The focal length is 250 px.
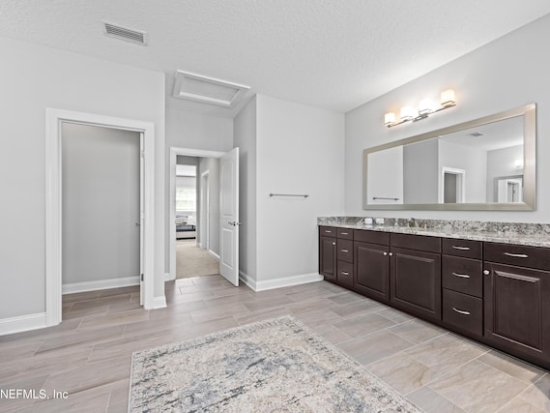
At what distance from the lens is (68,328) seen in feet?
7.81

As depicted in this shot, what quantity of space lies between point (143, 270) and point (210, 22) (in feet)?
8.55

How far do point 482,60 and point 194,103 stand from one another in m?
3.54

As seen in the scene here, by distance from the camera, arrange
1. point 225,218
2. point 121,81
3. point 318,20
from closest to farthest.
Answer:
point 318,20
point 121,81
point 225,218

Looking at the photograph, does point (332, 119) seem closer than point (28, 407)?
No

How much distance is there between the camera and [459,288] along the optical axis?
224 centimetres

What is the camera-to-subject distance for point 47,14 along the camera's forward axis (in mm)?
2058

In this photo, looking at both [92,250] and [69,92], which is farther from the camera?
[92,250]

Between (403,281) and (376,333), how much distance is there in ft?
2.27

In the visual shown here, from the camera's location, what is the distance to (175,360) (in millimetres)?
1870

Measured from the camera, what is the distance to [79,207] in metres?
3.41

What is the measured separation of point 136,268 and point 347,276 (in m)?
3.07

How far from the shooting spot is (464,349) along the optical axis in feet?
6.78

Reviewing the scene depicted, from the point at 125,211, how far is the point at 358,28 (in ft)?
12.0

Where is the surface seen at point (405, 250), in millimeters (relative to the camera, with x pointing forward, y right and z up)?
(2709, 1383, -473)

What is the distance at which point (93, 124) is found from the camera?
8.63 ft

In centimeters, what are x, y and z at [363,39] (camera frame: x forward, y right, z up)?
(242, 84, 159)

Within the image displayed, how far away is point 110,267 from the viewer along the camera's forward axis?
3.59 meters

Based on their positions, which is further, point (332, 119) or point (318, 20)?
point (332, 119)

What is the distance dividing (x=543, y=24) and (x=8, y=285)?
5.24 m

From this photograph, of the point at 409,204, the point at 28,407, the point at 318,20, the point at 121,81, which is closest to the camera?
the point at 28,407

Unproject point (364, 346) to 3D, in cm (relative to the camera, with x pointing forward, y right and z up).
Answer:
(209, 74, -115)

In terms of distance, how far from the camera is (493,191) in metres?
2.50
